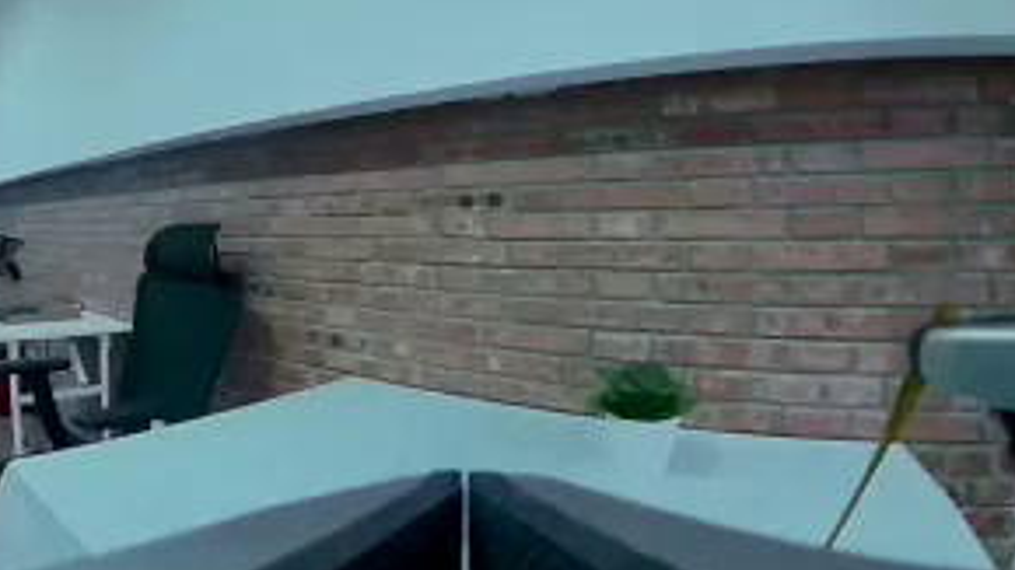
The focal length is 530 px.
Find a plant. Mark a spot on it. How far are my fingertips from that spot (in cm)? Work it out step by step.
Where the fingertips would meet: at (506, 456), depth ~ 11.0 cm
Plant: at (638, 393), depth ~ 71.3 cm
Forward = object depth - fingertip depth = 71.3 - 11.0 = 60.3 cm
Right of the fingertips ~ 23.2 cm
Down from the fingertips ~ 20.3 cm
Total distance = sqrt(forward**2 + right**2 + down**2) = sqrt(60.3**2 + 23.2**2 + 20.3**2) = 67.7 cm
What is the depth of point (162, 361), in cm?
135.4
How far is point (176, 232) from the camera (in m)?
1.463
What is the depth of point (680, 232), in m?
0.949
